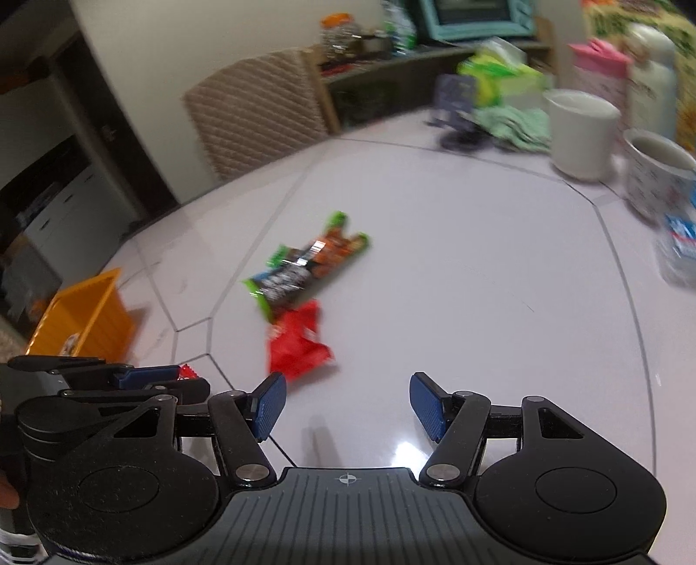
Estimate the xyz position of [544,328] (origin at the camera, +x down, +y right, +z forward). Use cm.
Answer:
(1.9, 13.3, 19.2)

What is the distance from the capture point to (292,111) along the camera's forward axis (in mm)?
963

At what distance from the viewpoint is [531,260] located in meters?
0.232

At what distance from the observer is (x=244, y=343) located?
0.872 feet

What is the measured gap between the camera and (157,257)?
441mm

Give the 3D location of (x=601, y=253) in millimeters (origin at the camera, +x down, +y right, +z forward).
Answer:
(-40, 215, 212)

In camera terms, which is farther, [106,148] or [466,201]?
[106,148]

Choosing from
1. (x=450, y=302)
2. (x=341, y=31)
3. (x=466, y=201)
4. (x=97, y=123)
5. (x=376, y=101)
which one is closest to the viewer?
(x=450, y=302)

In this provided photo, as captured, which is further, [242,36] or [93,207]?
[93,207]

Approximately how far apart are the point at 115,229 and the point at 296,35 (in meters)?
2.428

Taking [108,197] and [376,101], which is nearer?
[376,101]

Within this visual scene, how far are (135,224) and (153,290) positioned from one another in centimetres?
294.8

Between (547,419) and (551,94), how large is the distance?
1.164 feet

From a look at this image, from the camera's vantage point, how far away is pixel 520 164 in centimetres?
32.3

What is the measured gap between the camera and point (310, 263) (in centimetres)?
26.2

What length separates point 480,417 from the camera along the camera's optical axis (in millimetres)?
79

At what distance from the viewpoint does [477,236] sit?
0.267 meters

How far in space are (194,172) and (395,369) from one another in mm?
1420

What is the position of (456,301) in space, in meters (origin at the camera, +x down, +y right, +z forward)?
(0.001, 0.080, 0.230)

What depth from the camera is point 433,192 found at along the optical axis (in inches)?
12.92

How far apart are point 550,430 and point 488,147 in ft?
1.308

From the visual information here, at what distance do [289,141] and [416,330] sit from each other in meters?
1.024

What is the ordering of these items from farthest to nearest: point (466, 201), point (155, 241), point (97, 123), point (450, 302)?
point (97, 123) > point (155, 241) > point (466, 201) > point (450, 302)
